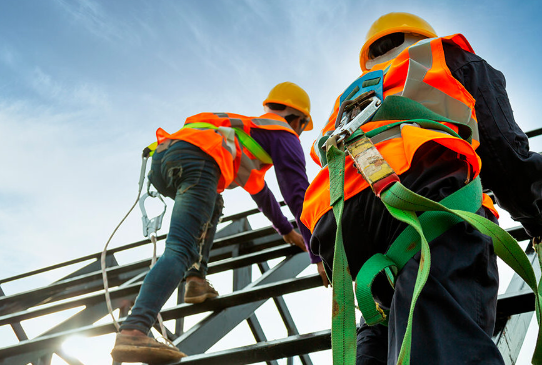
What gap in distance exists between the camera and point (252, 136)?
331 cm

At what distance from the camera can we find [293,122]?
394 centimetres

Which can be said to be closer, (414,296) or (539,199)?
(414,296)

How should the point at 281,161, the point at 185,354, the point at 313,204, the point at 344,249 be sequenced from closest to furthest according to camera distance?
the point at 344,249 → the point at 313,204 → the point at 185,354 → the point at 281,161

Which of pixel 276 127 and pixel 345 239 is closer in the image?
pixel 345 239

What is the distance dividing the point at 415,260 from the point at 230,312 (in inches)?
73.5

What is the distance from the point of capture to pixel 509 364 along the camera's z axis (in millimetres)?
1461

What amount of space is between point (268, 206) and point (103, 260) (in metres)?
1.18

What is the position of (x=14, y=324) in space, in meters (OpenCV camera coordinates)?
(-2.03, 1.13, 4.26)

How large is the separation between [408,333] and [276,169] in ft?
7.55

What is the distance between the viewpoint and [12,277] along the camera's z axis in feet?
17.8

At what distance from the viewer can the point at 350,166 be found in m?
1.40

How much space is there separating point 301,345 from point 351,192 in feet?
2.63

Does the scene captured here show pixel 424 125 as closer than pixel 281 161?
Yes

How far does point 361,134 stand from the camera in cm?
136

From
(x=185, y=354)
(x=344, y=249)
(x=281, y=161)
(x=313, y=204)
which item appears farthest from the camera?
(x=281, y=161)

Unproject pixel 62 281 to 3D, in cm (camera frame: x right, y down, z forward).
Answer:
(-187, 88, 483)

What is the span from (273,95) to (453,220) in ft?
9.38

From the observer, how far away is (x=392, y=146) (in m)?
1.34

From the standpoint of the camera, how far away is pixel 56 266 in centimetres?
528

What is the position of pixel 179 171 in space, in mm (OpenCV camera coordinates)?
(-475, -55, 2792)

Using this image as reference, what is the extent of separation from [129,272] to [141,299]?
221 cm

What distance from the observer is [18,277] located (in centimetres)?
541
